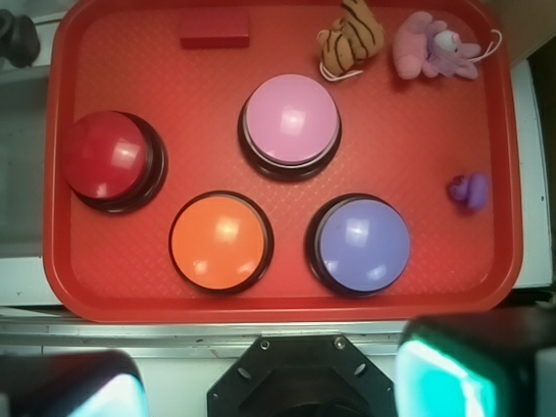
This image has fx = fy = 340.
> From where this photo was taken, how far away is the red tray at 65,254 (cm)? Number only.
29.2
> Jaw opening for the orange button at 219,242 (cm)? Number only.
8.0
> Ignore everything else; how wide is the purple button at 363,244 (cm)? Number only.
7.4
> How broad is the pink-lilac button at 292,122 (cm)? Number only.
7.6
